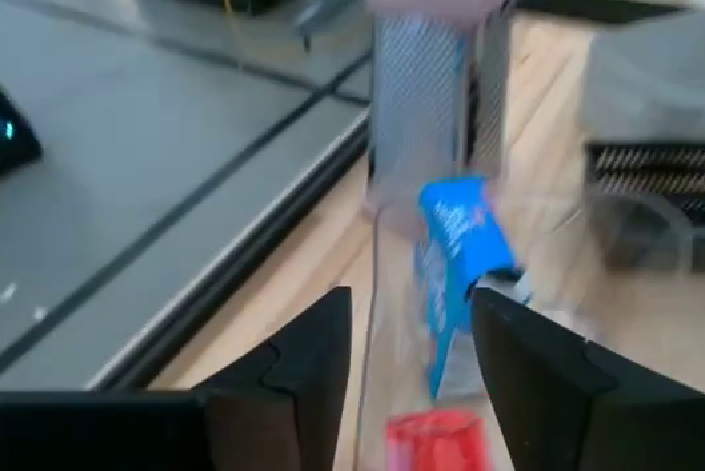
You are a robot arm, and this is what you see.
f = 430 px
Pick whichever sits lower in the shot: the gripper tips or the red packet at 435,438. In the shot, the red packet at 435,438 appears lower than the gripper tips.
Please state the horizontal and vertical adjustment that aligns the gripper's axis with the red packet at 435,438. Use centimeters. Go 1.2 centimeters to the right and 6.7 centimeters down.
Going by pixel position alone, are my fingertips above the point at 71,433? Yes.
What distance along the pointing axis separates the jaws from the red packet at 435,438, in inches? 1.0 inches in the pointing direction.
